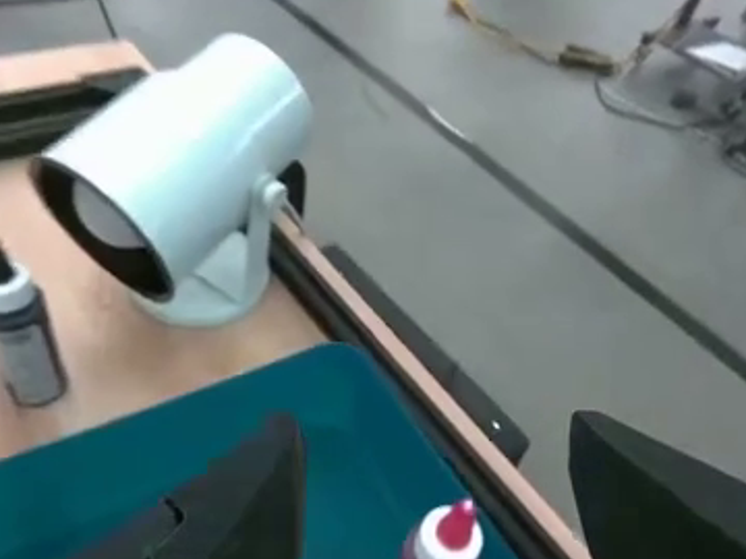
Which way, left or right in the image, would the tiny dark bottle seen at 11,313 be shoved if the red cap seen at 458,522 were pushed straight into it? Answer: left
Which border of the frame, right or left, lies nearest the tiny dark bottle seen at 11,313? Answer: left
